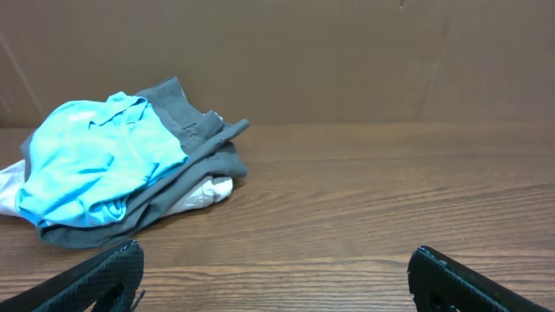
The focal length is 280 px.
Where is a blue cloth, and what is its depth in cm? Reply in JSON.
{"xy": [105, 150], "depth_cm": 33.6}
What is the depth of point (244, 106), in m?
0.592
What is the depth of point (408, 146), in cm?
53.1
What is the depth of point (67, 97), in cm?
55.5
